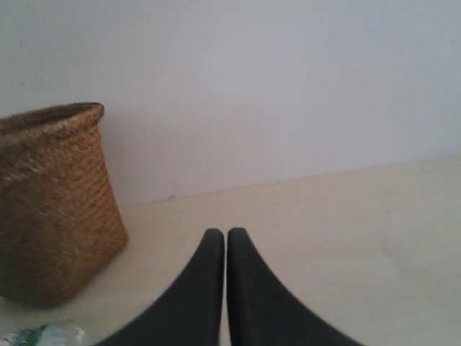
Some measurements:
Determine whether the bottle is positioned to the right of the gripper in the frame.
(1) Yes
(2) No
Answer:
2
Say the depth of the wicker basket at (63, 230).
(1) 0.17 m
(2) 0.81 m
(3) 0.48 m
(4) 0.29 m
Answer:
3
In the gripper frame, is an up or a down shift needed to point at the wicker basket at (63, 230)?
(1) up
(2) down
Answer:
2
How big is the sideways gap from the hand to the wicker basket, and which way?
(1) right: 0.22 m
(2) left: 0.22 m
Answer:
2
